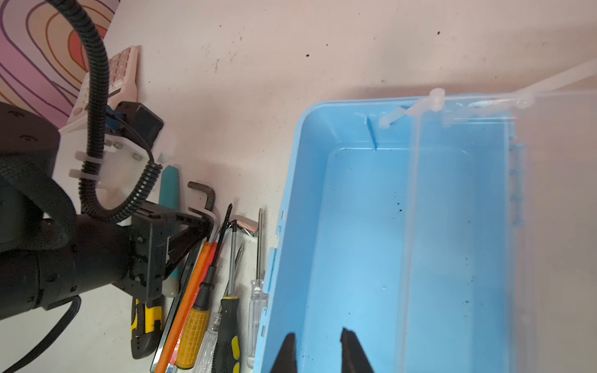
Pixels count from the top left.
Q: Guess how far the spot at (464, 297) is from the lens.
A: 209mm
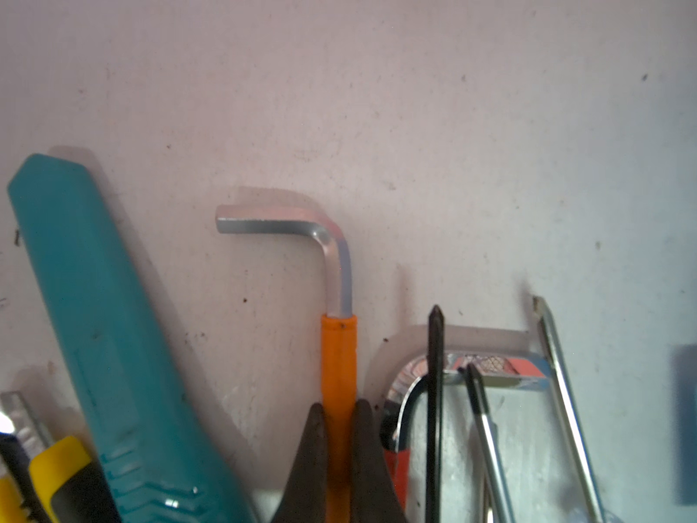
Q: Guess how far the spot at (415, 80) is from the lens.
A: 96mm
